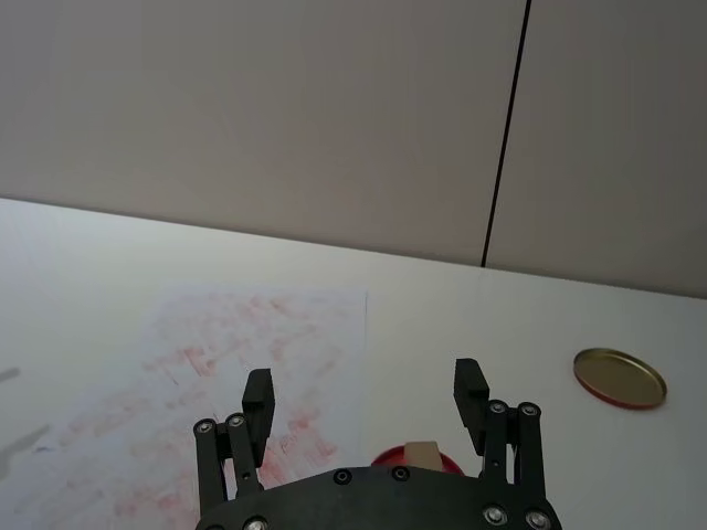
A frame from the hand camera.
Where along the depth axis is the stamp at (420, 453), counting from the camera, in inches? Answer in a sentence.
From the viewpoint of this photo, the stamp at (420, 453) is 9.3 in away.
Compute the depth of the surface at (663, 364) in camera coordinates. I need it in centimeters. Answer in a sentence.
Seen from the camera, the surface at (663, 364) lies at a depth of 37.1 cm.
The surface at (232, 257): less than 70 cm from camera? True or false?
true
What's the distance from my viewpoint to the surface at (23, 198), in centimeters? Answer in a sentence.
Measured from the camera, the surface at (23, 198) is 64.8 cm away.
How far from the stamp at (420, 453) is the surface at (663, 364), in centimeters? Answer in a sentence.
distance from the surface at (663, 364) to the stamp at (420, 453) is roughly 26.7 cm
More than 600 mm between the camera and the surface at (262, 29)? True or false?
false
